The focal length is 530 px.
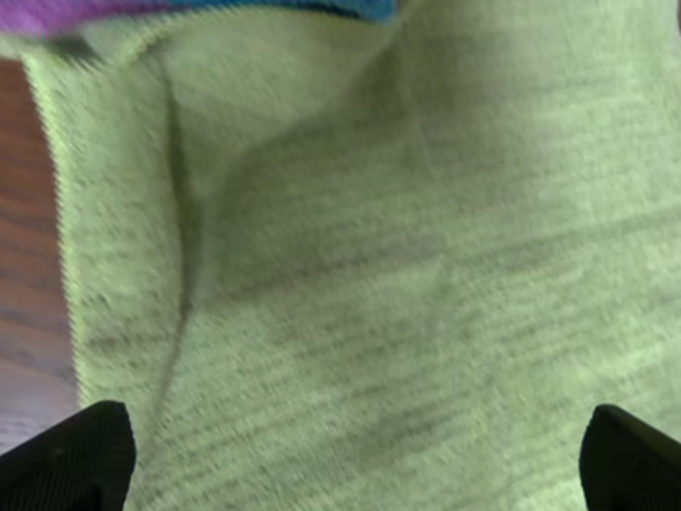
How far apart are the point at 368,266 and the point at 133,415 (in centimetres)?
10.4

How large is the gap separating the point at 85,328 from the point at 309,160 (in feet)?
0.337

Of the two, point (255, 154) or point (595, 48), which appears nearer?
point (255, 154)

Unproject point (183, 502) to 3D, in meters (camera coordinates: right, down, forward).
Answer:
(-0.058, 0.091, 0.198)

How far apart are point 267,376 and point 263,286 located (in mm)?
34

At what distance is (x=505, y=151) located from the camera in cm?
23.3

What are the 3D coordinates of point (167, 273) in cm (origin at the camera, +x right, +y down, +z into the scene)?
(-6.4, 0.7, 19.7)

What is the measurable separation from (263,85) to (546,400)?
0.182 meters

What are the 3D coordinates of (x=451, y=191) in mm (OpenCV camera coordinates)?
(48, -27, 226)

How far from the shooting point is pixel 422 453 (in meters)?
0.221

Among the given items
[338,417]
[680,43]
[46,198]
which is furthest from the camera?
[680,43]

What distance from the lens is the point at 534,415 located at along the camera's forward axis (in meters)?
0.235

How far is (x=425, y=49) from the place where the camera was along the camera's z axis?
0.224m

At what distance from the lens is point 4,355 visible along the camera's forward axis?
0.184 meters

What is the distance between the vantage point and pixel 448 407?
22.4 cm

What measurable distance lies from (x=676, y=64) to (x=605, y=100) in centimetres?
5.0

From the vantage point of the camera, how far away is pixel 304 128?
0.210m

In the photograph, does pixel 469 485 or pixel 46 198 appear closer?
pixel 46 198

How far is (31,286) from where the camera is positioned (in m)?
0.186

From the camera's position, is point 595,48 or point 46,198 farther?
point 595,48

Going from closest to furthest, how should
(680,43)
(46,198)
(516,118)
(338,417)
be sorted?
(46,198)
(338,417)
(516,118)
(680,43)

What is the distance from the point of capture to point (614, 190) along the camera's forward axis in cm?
24.7
